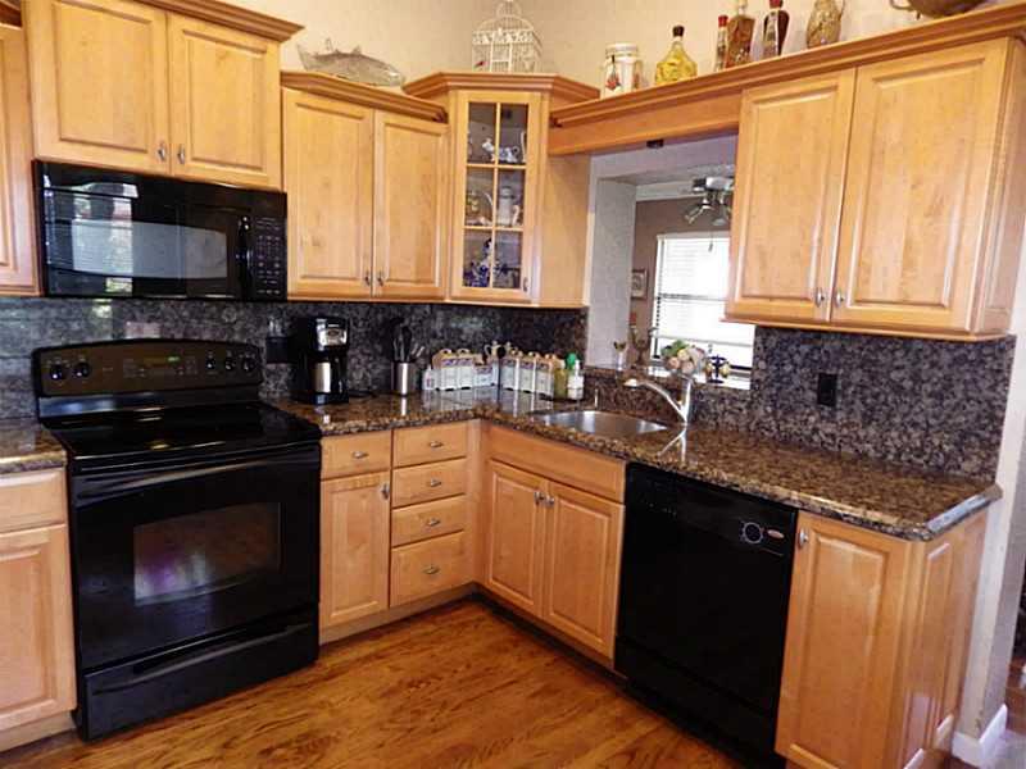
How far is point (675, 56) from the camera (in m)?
2.39
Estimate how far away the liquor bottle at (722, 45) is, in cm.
233.0
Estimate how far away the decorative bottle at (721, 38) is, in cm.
233.0
